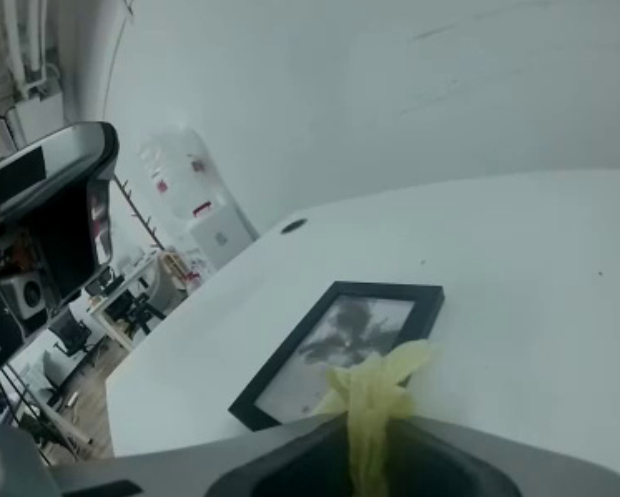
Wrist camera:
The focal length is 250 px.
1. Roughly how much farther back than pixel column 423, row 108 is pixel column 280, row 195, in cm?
55.2
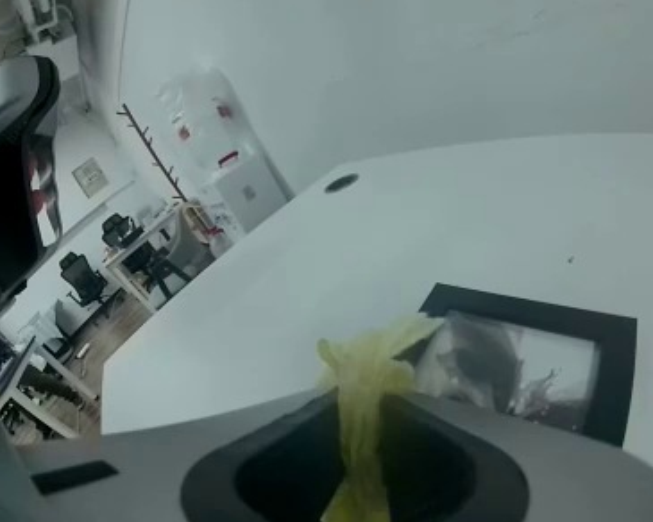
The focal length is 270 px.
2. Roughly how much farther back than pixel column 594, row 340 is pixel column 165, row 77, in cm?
134.1
